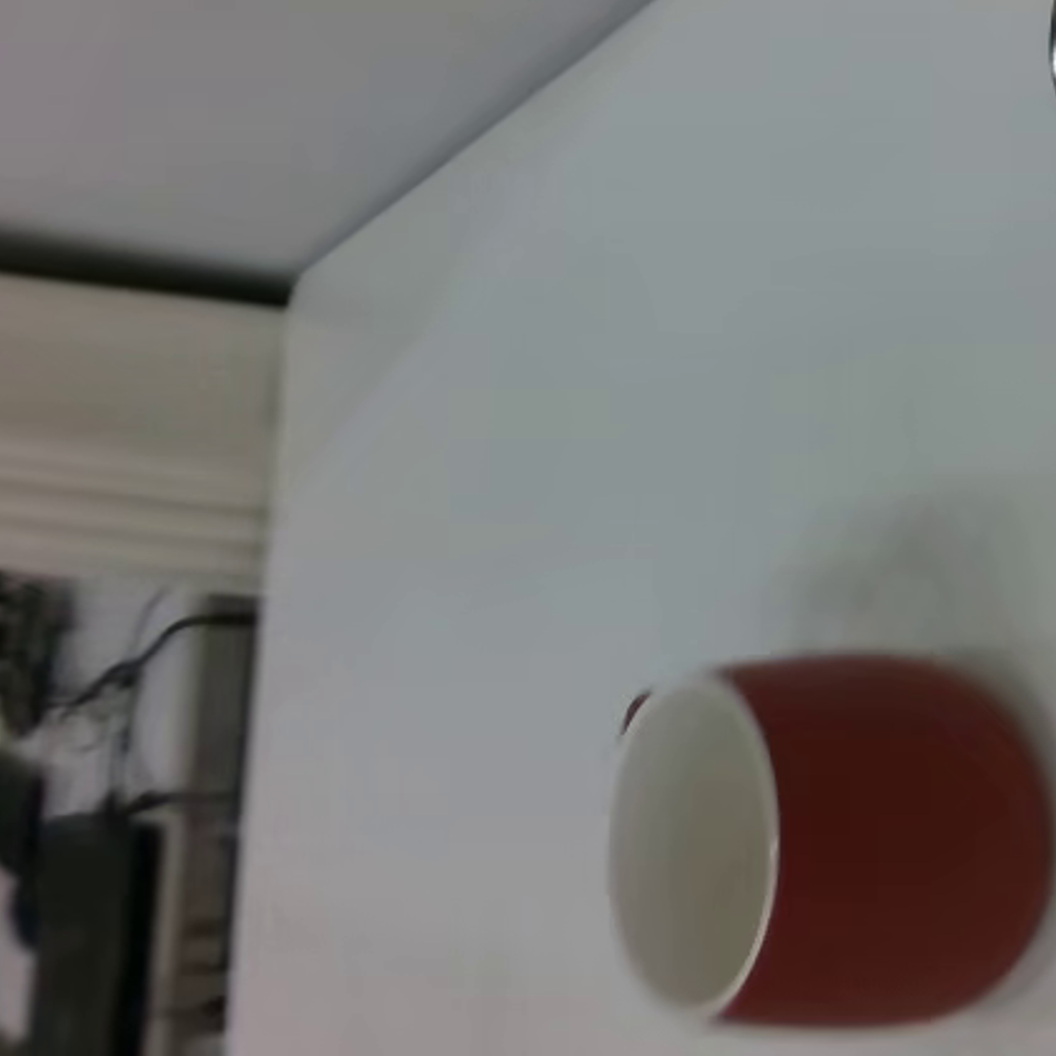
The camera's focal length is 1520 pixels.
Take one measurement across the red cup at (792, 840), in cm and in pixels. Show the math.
Physical size ≈ 11.1 cm
Edge pixels: (610, 840), (1049, 840)
Apparent size = 1049 − 610 = 439 px
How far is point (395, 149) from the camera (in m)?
0.778
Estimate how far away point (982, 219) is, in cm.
43.6
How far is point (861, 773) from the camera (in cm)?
35.2
